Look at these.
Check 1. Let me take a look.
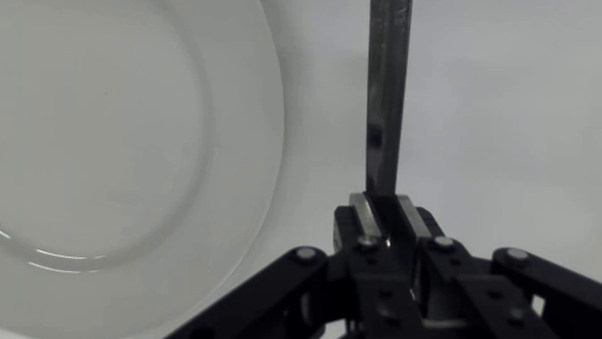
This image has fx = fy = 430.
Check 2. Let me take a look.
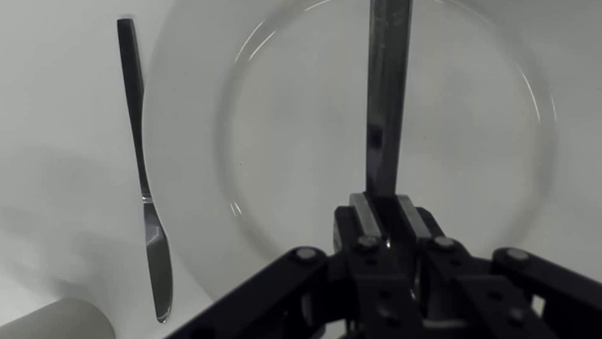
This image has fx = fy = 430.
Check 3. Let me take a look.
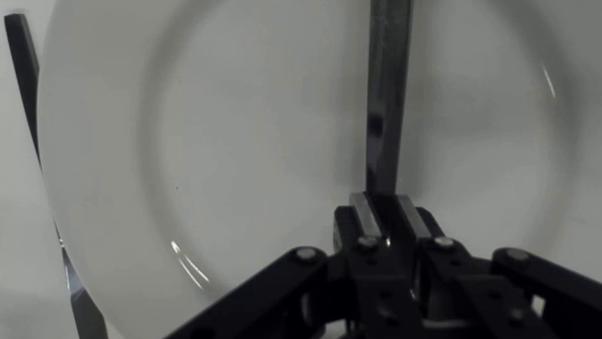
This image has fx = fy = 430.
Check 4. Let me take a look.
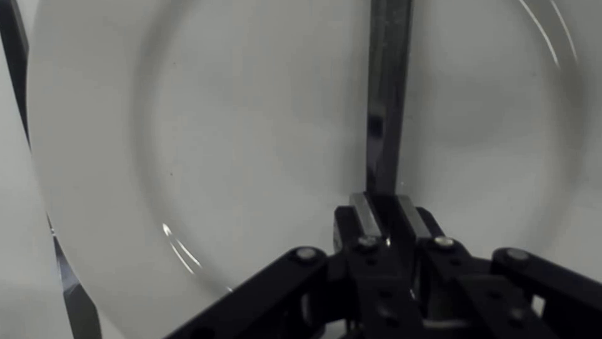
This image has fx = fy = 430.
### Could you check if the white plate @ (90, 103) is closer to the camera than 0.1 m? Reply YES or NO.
NO

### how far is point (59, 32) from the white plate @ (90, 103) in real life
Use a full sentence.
The 3D distance between the white plate @ (90, 103) and point (59, 32) comes to 0.030 m.

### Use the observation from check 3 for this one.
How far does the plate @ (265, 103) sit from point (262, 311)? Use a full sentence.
The segment joining point (262, 311) and the plate @ (265, 103) has a length of 0.107 m.

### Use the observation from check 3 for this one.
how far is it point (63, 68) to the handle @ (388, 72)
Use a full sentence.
The real-world distance between point (63, 68) and the handle @ (388, 72) is approximately 0.133 m.

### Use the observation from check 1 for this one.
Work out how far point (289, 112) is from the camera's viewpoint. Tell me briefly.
The depth of point (289, 112) is 0.225 m.

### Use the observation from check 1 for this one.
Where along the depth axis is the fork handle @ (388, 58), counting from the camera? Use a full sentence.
The range from the camera to the fork handle @ (388, 58) is 0.155 m.

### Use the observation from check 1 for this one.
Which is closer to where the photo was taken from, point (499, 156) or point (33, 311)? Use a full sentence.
Of point (499, 156) and point (33, 311), nearest the camera position is point (499, 156).

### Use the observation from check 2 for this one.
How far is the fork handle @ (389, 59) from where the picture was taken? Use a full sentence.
Measured from the camera, the fork handle @ (389, 59) is 0.155 m away.

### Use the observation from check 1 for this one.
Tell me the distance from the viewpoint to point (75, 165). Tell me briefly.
The camera is separated from point (75, 165) by 0.241 m.

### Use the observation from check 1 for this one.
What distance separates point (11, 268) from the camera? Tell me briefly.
In camera coordinates, point (11, 268) has a depth of 0.253 m.

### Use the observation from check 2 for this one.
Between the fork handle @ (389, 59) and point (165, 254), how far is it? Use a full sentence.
The estimated distance from the fork handle @ (389, 59) to point (165, 254) is 0.208 m.

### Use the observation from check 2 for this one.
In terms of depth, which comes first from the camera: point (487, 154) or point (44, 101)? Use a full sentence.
When point (487, 154) and point (44, 101) are compared by distance to the camera, the closer is point (487, 154).

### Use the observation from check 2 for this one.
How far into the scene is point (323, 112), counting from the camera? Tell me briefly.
Looking through the camera, point (323, 112) is about 0.237 m away.

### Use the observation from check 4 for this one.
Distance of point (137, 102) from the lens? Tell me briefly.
The scene depth at point (137, 102) is 0.185 m.

